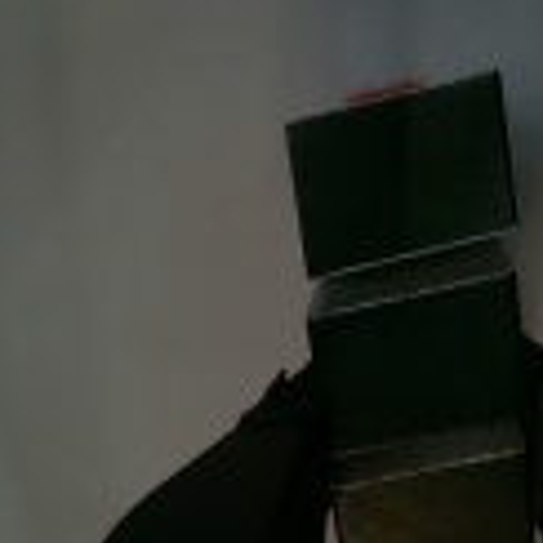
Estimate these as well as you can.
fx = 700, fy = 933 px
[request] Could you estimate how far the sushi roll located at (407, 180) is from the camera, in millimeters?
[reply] 105 millimeters
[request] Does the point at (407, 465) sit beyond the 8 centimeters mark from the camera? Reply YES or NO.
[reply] YES
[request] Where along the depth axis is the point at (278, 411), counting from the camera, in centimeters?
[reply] 11.6 centimeters
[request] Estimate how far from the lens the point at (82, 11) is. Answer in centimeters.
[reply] 18.3 centimeters
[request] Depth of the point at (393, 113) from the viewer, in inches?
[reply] 4.1 inches
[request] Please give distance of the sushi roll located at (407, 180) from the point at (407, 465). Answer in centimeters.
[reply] 3.3 centimeters
